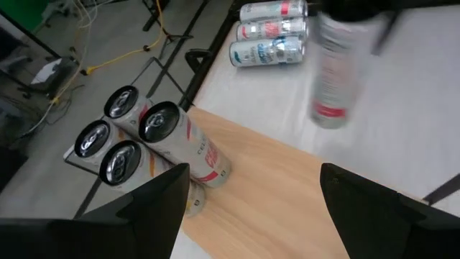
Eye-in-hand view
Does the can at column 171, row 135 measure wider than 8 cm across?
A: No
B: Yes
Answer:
A
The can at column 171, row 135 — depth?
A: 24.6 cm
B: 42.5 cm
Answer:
A
